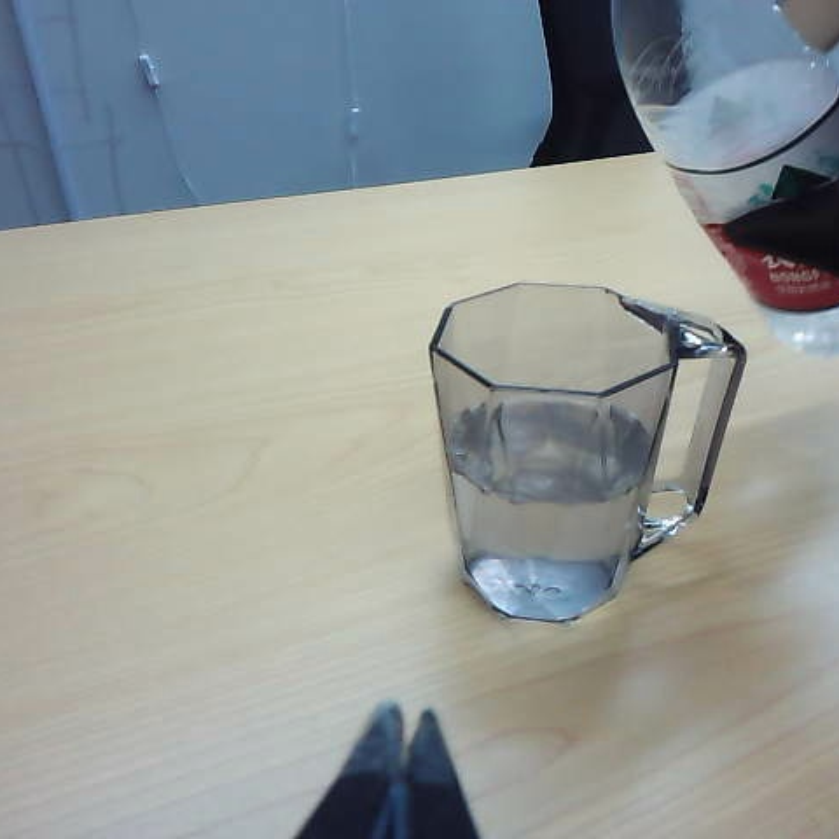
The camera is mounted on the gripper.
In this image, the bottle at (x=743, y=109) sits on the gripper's right.
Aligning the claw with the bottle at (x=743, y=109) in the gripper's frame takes 96 mm to the right and 40 mm up.
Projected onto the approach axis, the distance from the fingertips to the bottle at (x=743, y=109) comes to 228 mm.
